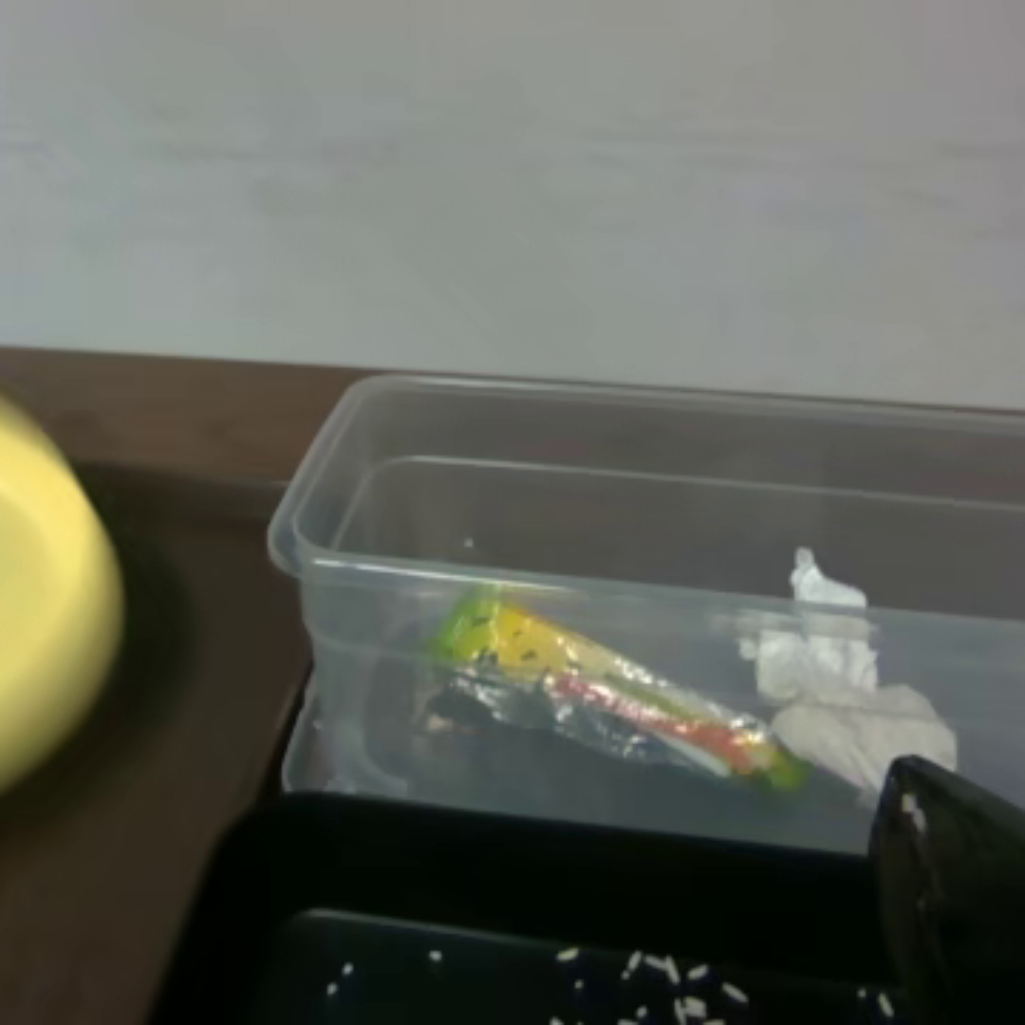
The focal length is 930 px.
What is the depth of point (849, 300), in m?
0.55
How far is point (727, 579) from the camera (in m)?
0.37
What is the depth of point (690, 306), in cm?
56.7
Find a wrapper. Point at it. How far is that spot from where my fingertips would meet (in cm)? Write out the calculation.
Where the fingertips would meet: pixel (397, 847), depth ≈ 9.5 cm
Wrapper: pixel (550, 681), depth ≈ 28.3 cm
Forward = object depth − fingertip depth = 28.3 − 9.5 = 18.8 cm
Right of the fingertips ≈ 4.7 cm
Down from the fingertips ≈ 1.8 cm
Straight-line distance = √(forward² + right² + down²) = √(18.8² + 4.7² + 1.8²) = 19.5 cm
